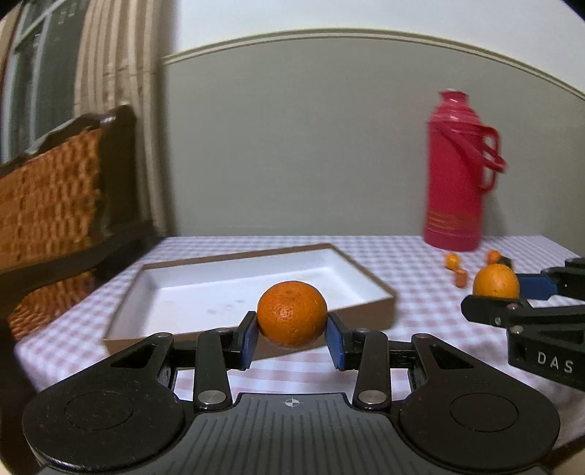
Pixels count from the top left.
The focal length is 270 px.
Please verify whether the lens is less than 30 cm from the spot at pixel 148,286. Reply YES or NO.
NO
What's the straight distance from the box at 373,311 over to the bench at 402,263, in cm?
Around 24.8 cm, point to point.
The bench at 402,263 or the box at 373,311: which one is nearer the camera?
The box is in front.
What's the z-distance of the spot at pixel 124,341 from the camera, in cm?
Looks like 21.6 cm.
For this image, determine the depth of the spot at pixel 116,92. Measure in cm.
About 57.5 cm from the camera.
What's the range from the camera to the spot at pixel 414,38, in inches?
Roughly 20.2 in from the viewpoint.
